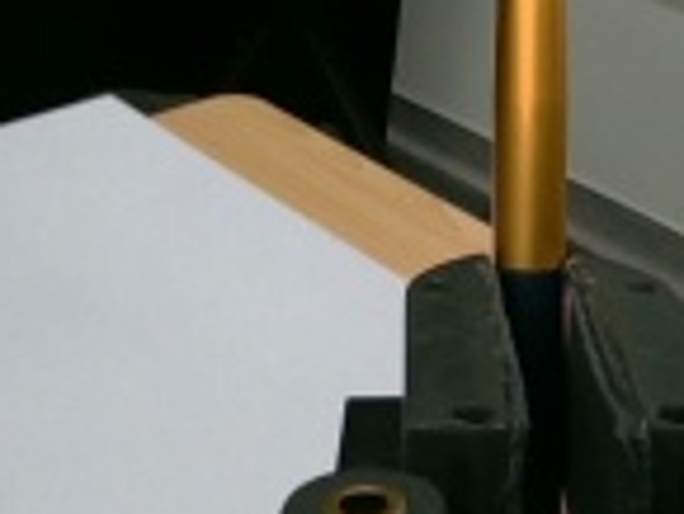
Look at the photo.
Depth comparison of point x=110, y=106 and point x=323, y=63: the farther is point x=323, y=63.
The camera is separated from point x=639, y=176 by 1.59 m.
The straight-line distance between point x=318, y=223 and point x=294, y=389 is 0.16 m.
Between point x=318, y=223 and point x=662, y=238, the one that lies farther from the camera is point x=662, y=238.
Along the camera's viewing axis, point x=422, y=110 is 1.91 m out.
